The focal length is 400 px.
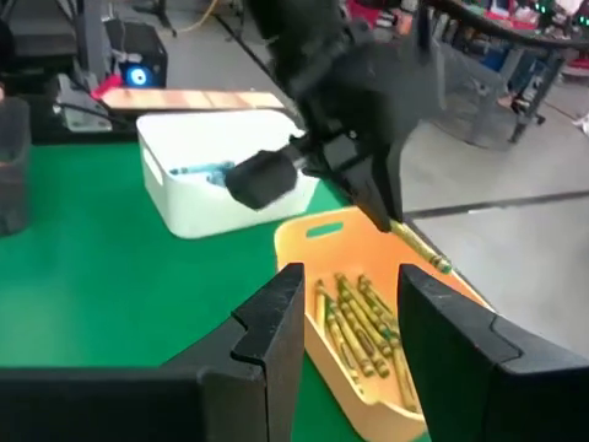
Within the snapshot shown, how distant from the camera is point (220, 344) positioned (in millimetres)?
65

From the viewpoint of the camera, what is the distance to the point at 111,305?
355 millimetres

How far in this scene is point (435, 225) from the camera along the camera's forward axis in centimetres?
207.8

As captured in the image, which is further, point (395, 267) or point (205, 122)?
point (205, 122)

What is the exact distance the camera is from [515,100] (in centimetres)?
339.9

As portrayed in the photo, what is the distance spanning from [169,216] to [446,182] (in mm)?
2349

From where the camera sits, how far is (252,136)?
54.3 cm

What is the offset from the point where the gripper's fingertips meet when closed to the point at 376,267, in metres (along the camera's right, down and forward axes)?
(0.072, 0.033, 0.327)

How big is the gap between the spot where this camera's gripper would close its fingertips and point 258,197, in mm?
137

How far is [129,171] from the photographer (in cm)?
51.1

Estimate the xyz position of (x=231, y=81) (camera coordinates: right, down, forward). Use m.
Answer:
(-0.455, -1.017, 2.935)

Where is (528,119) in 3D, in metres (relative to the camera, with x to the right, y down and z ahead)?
(1.970, -0.853, 3.207)

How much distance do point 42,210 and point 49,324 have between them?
0.152 m

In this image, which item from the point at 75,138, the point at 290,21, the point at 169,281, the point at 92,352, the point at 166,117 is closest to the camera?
the point at 290,21

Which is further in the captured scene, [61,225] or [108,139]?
[108,139]

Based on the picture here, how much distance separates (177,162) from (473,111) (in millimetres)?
3623

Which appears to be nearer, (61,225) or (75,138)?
(61,225)

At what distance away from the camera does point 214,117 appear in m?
0.499

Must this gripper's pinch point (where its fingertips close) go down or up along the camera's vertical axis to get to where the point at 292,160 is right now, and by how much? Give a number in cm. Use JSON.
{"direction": "up", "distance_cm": 5.6}

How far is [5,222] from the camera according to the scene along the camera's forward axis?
384mm

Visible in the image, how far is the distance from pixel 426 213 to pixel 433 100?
2.037m

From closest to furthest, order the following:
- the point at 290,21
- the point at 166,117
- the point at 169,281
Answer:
the point at 290,21 < the point at 169,281 < the point at 166,117

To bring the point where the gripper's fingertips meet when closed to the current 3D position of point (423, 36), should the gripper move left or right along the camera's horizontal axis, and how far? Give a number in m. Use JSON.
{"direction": "right", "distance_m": 0.052}

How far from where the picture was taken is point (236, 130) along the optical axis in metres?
0.526

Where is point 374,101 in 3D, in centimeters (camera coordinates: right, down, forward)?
(4.7, -6.9, 22.7)

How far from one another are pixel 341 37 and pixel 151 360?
275mm

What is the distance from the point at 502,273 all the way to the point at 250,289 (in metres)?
1.823
